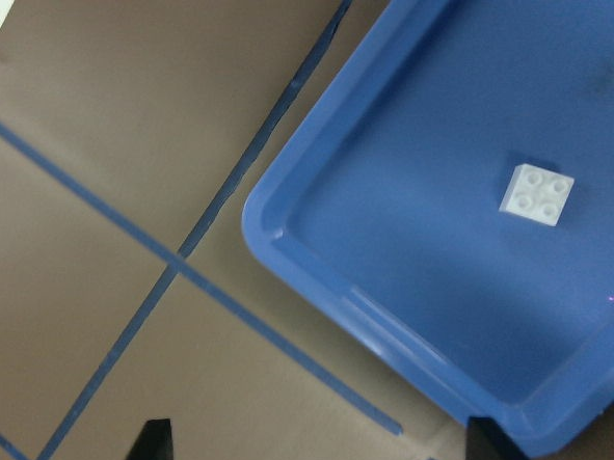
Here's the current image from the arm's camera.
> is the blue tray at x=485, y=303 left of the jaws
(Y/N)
N.
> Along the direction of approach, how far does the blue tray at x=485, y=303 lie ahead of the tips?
18.1 centimeters.
